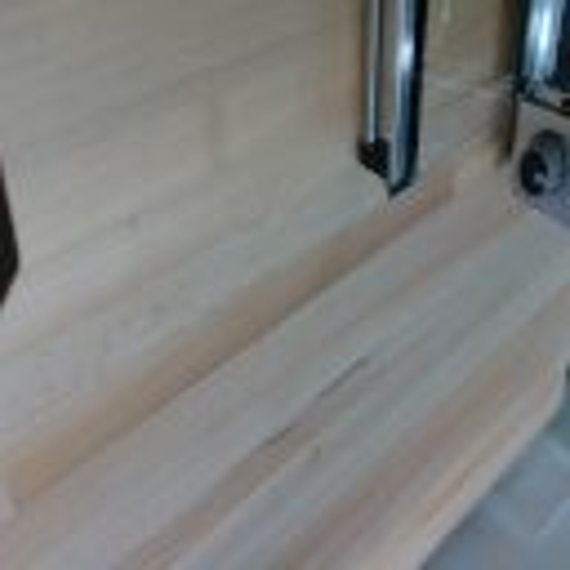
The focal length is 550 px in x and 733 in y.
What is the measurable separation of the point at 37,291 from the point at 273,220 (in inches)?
6.19

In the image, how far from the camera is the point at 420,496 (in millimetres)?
639

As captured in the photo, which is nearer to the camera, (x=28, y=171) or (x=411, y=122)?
(x=28, y=171)

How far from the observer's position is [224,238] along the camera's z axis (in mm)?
367

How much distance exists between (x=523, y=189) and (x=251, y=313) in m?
0.27

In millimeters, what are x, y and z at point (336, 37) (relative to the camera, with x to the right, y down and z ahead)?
(34, -125, 375)

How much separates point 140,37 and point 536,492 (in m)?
0.73

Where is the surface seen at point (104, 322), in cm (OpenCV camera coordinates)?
(-10.9, 1.8, 33.2)

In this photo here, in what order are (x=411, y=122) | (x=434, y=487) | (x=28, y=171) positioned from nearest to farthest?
(x=28, y=171) → (x=411, y=122) → (x=434, y=487)

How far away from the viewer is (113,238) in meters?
0.32

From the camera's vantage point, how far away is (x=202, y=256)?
1.182 feet

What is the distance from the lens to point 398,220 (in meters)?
0.47

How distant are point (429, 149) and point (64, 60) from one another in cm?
29.4

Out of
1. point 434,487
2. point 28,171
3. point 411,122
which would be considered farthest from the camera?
point 434,487

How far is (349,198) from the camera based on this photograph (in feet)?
1.40

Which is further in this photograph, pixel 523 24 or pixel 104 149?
pixel 523 24

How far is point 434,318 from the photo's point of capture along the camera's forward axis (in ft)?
1.80

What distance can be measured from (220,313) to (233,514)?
0.14 metres

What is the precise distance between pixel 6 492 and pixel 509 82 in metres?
0.47

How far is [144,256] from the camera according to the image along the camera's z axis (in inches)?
13.19

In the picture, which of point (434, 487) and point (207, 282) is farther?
point (434, 487)

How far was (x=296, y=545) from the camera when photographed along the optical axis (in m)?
0.52

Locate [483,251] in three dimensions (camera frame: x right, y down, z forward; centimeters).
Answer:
(20.3, -2.5, 56.9)
